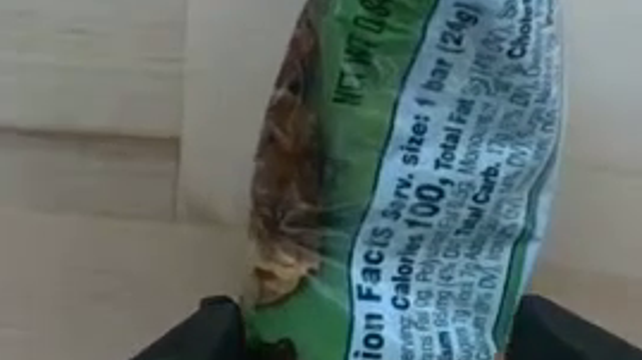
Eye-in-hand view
- Estimate the camera's range to the spot at (426, 282). (Unit: inches) No need to be exact.
- 4 inches
- What's the depth of the spot at (640, 125) in this frame, in inches? No need to be exact.
- 4 inches
- Tell me how far into the scene the spot at (600, 194) sits, measured from the camera. (Unit: inches) No need to be exact.
- 4 inches
- Tell me if the spot at (614, 241) is beyond 8 inches from the camera.
- nope
- At what distance from the camera does the spot at (235, 287) appear, in inches? No need to be exact.
- 5 inches
- Can you estimate how far the spot at (235, 287) is from the spot at (600, 194), in inches? No need to be exact.
- 2 inches
- Given the spot at (201, 327) and the spot at (120, 206), return the one closer to the camera.
- the spot at (201, 327)
- I'm wondering how far the spot at (614, 241) is from the spot at (120, 206). (Unit: inches) No need to be exact.
- 3 inches
